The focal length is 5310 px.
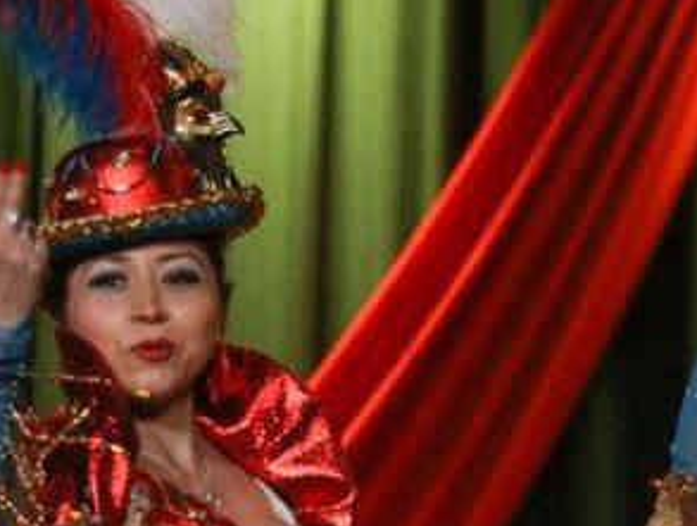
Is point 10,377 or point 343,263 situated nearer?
point 10,377

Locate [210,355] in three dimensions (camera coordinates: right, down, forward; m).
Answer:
(-0.16, 0.11, 6.08)

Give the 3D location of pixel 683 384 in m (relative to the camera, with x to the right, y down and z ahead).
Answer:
(0.53, 0.19, 8.37)

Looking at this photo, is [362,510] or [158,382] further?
[362,510]

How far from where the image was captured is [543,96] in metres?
8.14

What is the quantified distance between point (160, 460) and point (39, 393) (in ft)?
8.55

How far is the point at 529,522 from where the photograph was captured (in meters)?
8.35

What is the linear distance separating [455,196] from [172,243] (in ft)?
7.29

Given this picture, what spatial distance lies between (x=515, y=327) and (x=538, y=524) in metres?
0.42

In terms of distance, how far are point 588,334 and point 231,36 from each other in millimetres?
1764

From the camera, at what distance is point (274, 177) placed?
857cm

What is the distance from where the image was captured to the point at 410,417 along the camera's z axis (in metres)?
8.01

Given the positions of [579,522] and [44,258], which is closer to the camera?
[44,258]

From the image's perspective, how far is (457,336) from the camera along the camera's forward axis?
806 cm

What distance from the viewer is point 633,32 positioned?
8.12 m

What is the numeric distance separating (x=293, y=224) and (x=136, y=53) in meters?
2.50

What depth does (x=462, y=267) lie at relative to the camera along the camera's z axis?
8087 millimetres

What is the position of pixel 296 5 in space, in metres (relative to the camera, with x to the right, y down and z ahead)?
(-0.08, -0.42, 8.63)

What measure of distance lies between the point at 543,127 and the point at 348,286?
526 millimetres

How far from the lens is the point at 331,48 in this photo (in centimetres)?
861

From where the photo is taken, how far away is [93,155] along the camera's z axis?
5.88m
